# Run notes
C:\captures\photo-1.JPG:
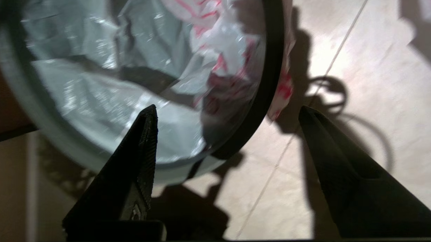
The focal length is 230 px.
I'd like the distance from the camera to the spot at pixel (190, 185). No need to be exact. About 575 millimeters.
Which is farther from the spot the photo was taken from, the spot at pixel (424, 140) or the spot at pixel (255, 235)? The spot at pixel (255, 235).
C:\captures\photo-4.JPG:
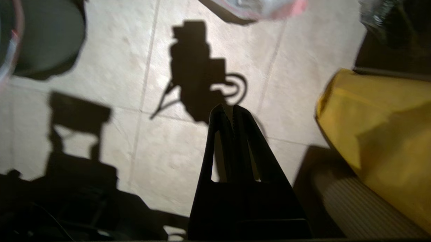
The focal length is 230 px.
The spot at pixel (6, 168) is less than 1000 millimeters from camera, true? Yep.
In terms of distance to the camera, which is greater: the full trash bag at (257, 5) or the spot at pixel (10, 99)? The spot at pixel (10, 99).
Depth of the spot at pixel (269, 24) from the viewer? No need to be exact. About 552 millimeters.
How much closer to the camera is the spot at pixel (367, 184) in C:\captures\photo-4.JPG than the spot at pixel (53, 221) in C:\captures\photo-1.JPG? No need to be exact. 328 millimeters.
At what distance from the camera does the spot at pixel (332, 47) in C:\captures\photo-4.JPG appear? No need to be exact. About 580 millimeters.
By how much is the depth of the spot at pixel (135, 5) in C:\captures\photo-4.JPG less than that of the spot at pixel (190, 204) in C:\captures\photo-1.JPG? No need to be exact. 79 millimeters.
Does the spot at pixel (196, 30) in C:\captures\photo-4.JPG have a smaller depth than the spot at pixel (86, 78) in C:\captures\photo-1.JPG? Nope.
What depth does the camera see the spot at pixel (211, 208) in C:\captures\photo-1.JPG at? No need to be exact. About 570 millimeters.
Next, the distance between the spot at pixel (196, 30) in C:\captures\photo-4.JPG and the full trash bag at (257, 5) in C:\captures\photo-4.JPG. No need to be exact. About 226 millimeters.
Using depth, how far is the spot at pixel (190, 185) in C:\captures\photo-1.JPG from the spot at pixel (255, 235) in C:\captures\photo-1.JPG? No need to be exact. About 199 millimeters.
